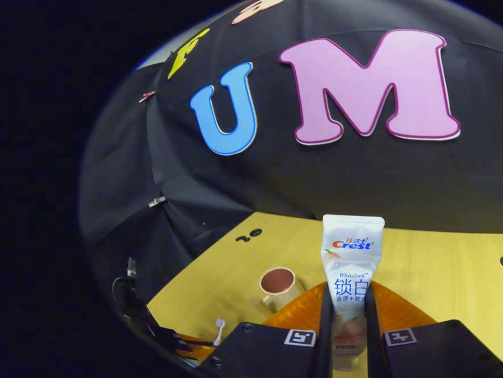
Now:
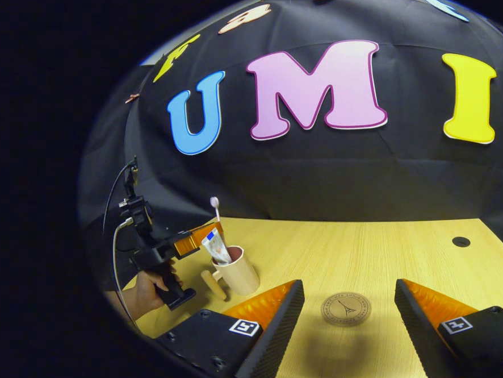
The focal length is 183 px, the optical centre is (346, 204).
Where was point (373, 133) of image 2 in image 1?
[443, 146]
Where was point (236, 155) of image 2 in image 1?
[278, 158]
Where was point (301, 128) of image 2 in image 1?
[357, 134]
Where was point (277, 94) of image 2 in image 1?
[325, 91]
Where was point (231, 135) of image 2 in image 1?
[270, 136]
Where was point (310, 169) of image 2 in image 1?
[367, 178]
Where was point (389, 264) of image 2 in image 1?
[440, 285]
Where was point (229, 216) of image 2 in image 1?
[270, 213]
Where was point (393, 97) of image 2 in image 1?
[465, 105]
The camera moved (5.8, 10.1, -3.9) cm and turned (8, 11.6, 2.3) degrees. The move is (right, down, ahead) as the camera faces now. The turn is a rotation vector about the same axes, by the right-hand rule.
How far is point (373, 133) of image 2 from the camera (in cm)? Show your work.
In image 1: (443, 146)
Lens distortion: too large to triangulate
Depth by eye ≈ 42.2 cm
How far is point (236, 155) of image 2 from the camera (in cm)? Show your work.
In image 1: (278, 158)
Lens distortion: too large to triangulate
Depth by eye ≈ 47.9 cm
